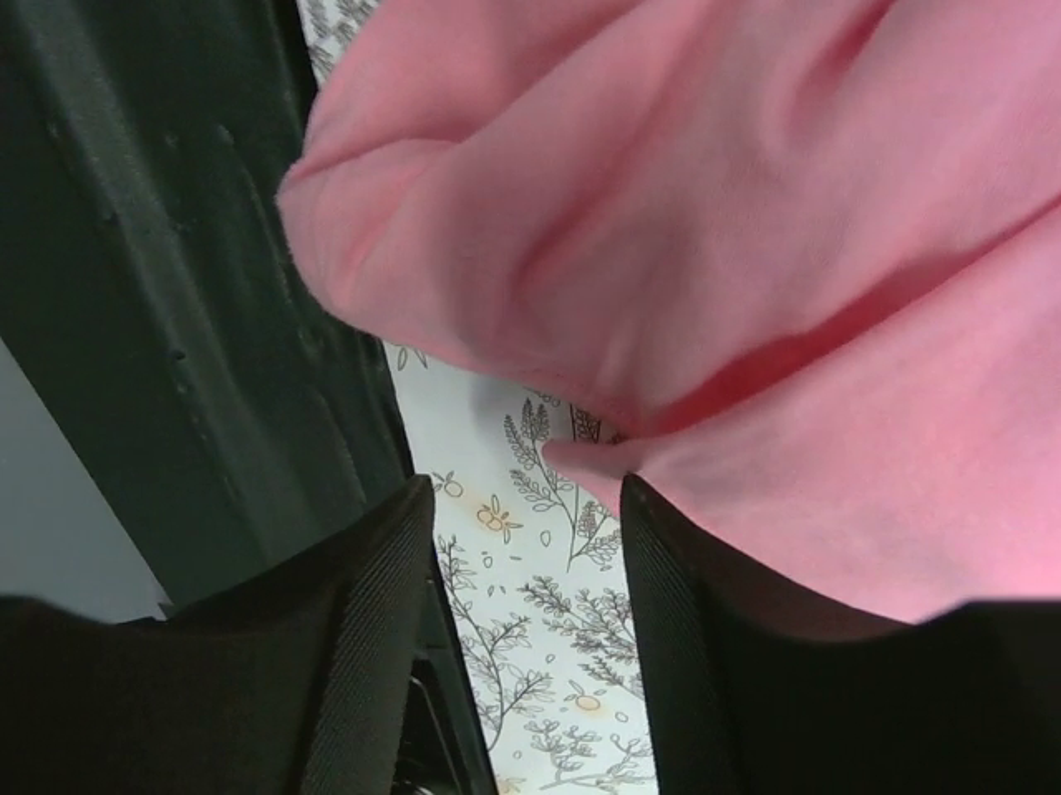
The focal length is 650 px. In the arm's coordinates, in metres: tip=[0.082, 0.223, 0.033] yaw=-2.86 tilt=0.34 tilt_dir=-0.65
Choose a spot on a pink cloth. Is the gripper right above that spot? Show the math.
Pink cloth: pixel (557, 136)
Where the gripper would land: (544, 431)
Offset right in the image ≈ 0.007 m
Offset up in the image ≈ 0.077 m
Image right, in the arm's axes = (cos(yaw), sin(yaw)) = (cos(-2.86), sin(-2.86)) = (-0.961, -0.278)
Image up, in the arm's axes = (-sin(yaw), cos(yaw)) = (0.278, -0.961)
Move = offset right * image right + offset up * image up = 0.007 * (-0.961, -0.278) + 0.077 * (0.278, -0.961) = (0.015, -0.076) m
Goal = tip + move = (0.082, 0.223) + (0.015, -0.076) = (0.097, 0.147) m
Length of the move = sqrt(0.015^2 + (-0.076)^2) = 0.077 m
Lined up (within 0.02 m)? 0.077 >= 0.02, so no
